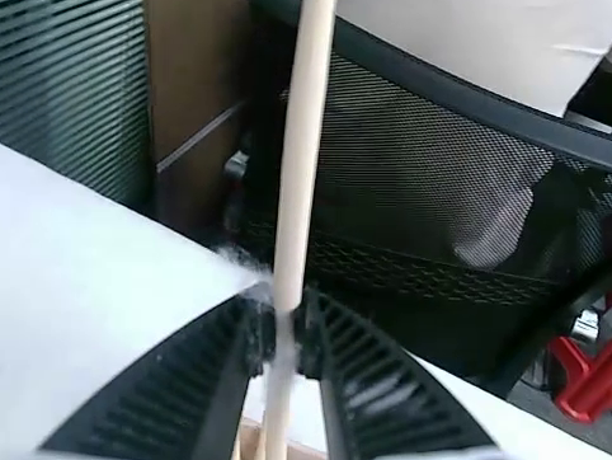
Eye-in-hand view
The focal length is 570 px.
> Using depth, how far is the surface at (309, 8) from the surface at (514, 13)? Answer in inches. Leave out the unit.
21.4
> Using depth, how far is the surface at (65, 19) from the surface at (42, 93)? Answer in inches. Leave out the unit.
4.5
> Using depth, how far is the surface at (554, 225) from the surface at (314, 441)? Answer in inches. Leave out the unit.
12.8
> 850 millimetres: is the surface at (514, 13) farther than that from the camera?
no
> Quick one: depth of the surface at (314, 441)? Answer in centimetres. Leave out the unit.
38.0
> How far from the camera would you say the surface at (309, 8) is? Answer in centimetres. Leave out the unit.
12.3
